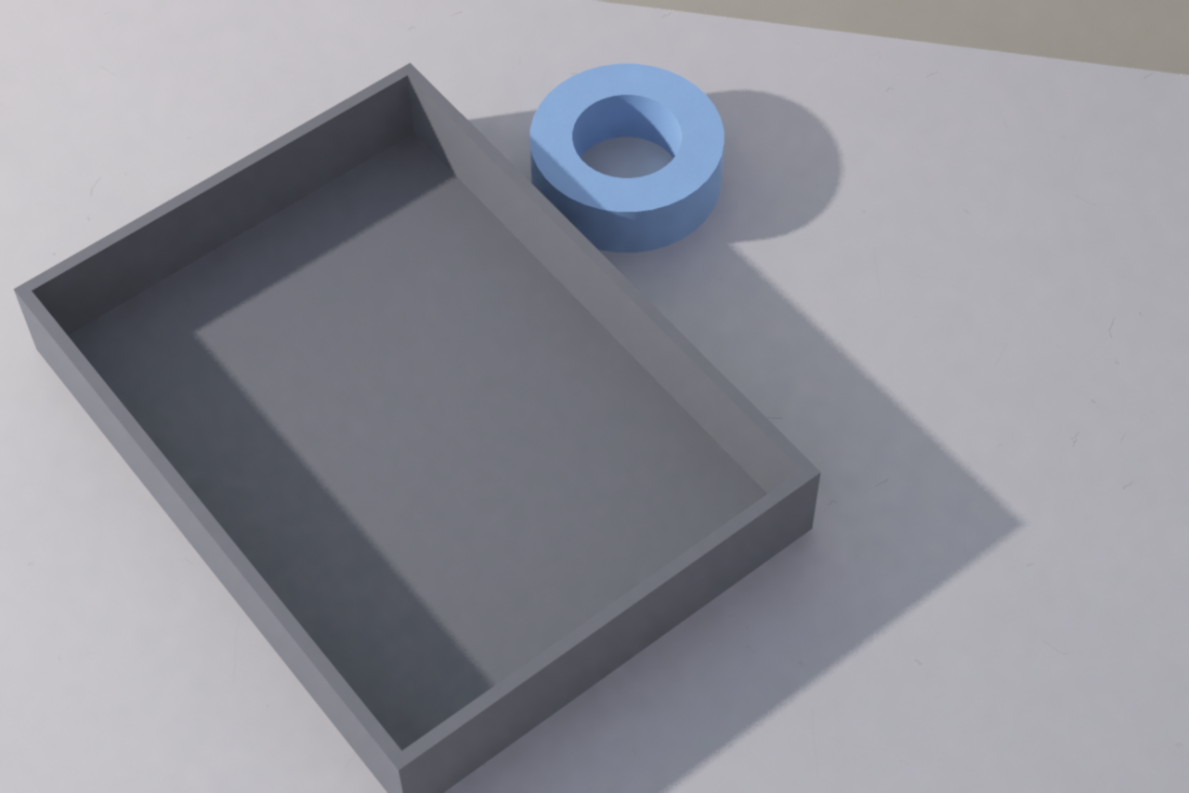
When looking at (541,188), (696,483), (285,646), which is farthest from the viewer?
(541,188)

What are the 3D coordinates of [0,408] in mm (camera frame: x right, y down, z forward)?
(-165, 3, 603)

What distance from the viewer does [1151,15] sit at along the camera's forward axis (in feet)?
3.072

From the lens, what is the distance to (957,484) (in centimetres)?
58.8

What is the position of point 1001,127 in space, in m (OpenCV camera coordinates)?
(0.124, -0.082, 0.658)

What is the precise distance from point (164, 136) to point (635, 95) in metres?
0.144

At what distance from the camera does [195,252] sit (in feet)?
2.051

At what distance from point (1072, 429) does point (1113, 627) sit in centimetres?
6.1

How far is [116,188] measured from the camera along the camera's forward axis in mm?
647

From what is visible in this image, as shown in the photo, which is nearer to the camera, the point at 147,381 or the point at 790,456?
the point at 790,456

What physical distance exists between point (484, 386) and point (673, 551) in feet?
0.242

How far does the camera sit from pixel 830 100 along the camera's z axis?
66.5cm

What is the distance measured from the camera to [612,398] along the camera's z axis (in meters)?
0.600

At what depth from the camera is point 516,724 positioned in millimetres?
539

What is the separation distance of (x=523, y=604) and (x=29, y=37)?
25.9 centimetres

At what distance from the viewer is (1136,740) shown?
1.788 feet

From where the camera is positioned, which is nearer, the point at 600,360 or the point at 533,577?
the point at 533,577
